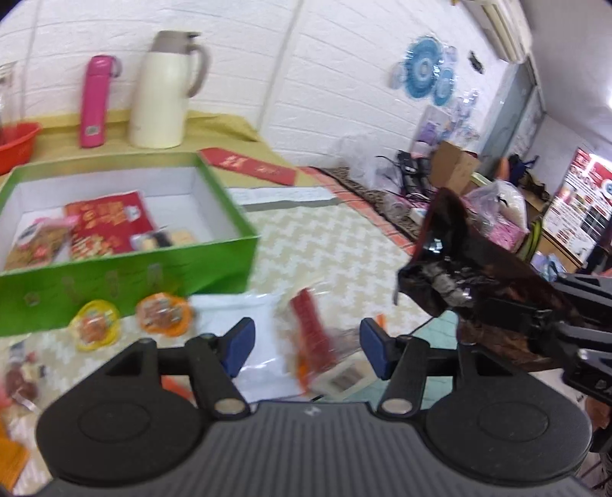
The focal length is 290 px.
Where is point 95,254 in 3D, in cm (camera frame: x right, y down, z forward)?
(-22.1, 0.1, 22.4)

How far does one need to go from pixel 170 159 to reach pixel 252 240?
0.21 metres

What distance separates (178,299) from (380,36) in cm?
103.5

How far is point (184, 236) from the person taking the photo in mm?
307

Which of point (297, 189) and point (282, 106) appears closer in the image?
point (297, 189)

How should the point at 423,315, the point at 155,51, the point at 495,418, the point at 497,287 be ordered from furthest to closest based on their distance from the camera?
the point at 155,51 > the point at 423,315 > the point at 497,287 > the point at 495,418

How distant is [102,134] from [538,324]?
2.379ft

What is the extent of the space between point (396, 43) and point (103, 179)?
1.06 meters

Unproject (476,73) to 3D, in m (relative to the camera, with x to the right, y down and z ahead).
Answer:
(0.957, -1.072, 1.236)

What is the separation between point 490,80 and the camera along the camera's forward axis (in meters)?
1.37

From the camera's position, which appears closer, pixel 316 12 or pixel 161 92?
pixel 161 92

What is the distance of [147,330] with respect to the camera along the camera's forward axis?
0.663 ft

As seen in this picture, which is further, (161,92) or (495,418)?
(161,92)

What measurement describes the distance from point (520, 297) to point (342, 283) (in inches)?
9.21

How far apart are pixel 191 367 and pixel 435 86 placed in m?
1.46

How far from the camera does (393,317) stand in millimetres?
324

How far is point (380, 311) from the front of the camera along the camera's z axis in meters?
0.33

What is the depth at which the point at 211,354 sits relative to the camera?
0.09 metres

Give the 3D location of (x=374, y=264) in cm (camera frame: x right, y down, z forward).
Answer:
(8.5, 1.5, 40.5)

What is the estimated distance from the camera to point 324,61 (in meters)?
0.74

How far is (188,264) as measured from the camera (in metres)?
0.22

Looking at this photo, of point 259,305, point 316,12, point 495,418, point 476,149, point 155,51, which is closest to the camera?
point 495,418

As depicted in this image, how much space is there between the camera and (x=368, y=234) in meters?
0.48
